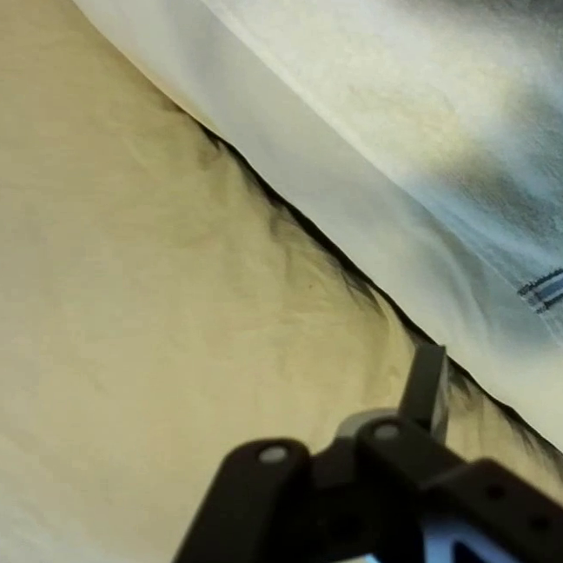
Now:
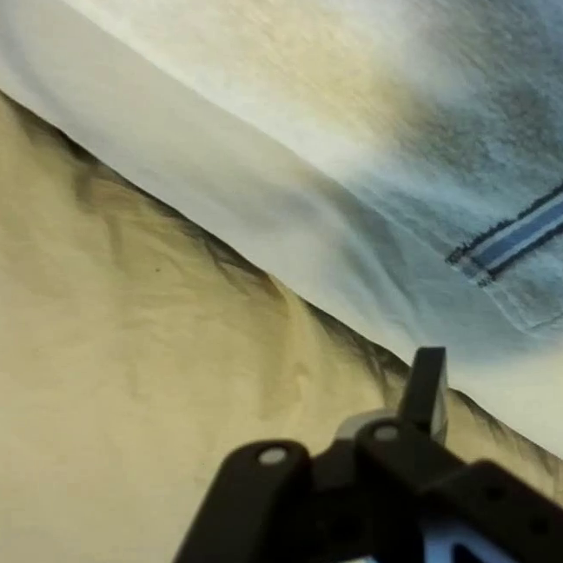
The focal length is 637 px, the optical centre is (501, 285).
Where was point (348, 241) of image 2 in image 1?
[452, 274]
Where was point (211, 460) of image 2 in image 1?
[321, 430]
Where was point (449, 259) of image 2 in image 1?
[520, 292]
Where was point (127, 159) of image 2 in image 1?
[318, 209]
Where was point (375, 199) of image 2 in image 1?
[477, 247]
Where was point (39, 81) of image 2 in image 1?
[280, 158]
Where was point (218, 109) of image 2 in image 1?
[394, 186]
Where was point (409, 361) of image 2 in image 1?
[476, 370]
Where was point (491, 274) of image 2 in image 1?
[546, 305]
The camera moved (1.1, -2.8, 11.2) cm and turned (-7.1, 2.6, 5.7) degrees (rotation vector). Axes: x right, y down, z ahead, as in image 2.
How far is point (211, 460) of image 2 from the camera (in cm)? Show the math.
Same point in image 1: (321, 430)
Lens distortion: small
With the camera's turn undone = (321, 430) rotated by (7.1, -2.6, -5.7) degrees = (305, 369)
Parallax in x = 305 - 211 = 94 px
Pixels from centre = 305 - 501 = -196 px
Depth = (focal length · move right - pixels from centre · move ahead) / parallax = (637 · 1.1 - (-196) · 11.2) / 94 = (700.7 - (-2195.2)) / 94 = 2895.9 / 94 = 30.8 cm
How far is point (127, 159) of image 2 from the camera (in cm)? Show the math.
Same point in image 1: (318, 209)
Lens distortion: small
With the camera's turn undone = (318, 209) rotated by (7.1, -2.6, -5.7) degrees = (271, 147)
Parallax in x = 271 - 127 = 144 px
Pixels from centre = 271 - 501 = -230 px
Depth = (focal length · move right - pixels from centre · move ahead) / parallax = (637 · 1.1 - (-230) · 11.2) / 144 = (700.7 - (-2576)) / 144 = 3276.7 / 144 = 22.8 cm
